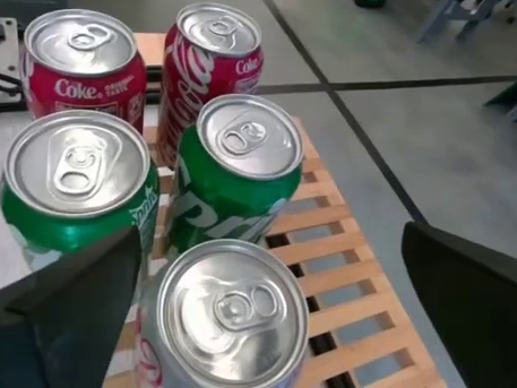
(1) To center the gripper on the silver-and-red can at pixel (x=83, y=65), go left or right? Answer in a sentence.
Solution: It's left for the silver-and-red can at pixel (x=83, y=65).
(2) How far should the fingers shift up or down, in the wrist frame, to be in line with the silver-and-red can at pixel (x=83, y=65) (inches)? Tell me briefly.
Solution: Estimate: 1.9 inches up.
(3) What's the forward offset of the silver-and-red can at pixel (x=83, y=65) from the fingertips along the tool axis (inches)? Tell me briefly.
Solution: About 3.7 inches along the axis.
